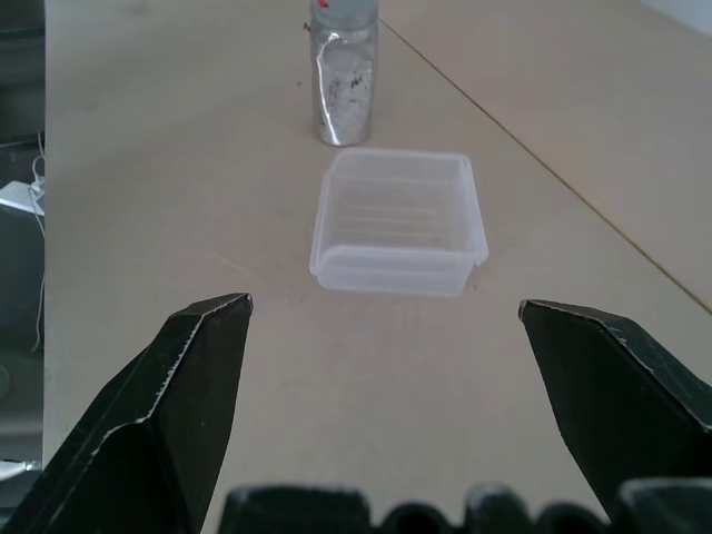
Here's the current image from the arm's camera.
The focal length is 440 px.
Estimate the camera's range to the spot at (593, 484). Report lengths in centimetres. 7.7 cm
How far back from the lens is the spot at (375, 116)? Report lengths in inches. 16.5 in
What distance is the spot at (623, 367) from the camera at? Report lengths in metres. 0.069 m
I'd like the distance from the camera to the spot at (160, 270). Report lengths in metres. 0.290 m
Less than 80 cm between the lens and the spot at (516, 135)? yes
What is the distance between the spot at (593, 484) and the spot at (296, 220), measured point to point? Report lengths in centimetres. 26.9 cm
